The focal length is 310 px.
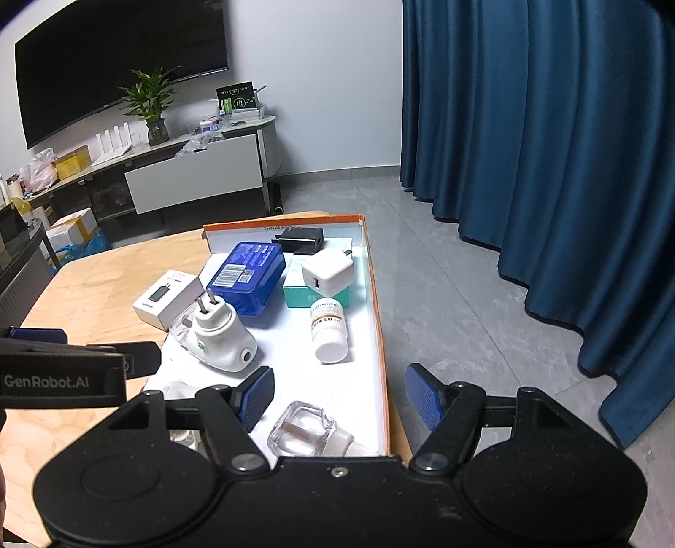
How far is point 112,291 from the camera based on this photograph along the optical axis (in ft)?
1.263

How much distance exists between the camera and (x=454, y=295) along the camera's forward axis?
935mm

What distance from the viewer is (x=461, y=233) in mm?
1181

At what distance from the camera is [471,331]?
2.675 ft

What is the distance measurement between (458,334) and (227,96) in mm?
1442

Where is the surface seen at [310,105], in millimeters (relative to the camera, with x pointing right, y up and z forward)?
(-150, 986, 1401)

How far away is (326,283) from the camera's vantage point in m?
0.294

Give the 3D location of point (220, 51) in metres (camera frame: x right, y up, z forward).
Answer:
(-0.568, 1.176, 1.080)

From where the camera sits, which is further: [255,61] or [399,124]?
[399,124]

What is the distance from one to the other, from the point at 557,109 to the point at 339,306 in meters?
0.816

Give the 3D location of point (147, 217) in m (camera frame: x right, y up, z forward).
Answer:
(-1.094, 0.454, 1.516)

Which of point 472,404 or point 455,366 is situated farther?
point 455,366

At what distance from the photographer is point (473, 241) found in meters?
1.175

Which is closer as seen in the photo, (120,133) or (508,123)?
(508,123)

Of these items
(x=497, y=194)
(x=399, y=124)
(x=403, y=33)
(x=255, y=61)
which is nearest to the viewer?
(x=497, y=194)

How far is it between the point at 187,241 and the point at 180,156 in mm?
830

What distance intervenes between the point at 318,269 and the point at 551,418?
249 mm

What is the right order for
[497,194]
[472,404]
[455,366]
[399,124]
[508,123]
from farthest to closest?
[399,124] > [497,194] > [508,123] > [455,366] > [472,404]

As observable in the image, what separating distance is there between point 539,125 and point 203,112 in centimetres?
150.2

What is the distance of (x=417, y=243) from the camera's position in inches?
46.36

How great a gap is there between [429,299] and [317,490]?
36.23 inches

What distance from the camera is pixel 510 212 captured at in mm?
896

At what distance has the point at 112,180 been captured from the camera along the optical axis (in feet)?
3.754
